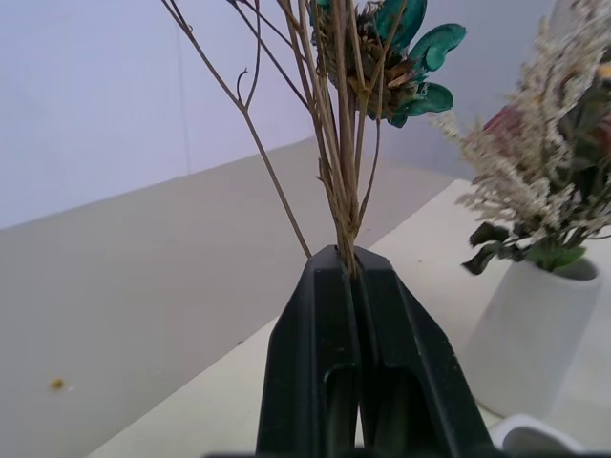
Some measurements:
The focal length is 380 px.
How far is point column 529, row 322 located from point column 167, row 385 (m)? ~0.300 m
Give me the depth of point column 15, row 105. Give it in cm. It's roughly 46.6 cm from the lens.
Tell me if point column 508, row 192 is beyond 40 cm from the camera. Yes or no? No.
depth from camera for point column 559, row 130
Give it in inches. About 7.5 in from the camera.
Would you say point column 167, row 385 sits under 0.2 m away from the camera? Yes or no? No.
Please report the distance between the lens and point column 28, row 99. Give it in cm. Roughly 47.4 cm from the viewpoint.
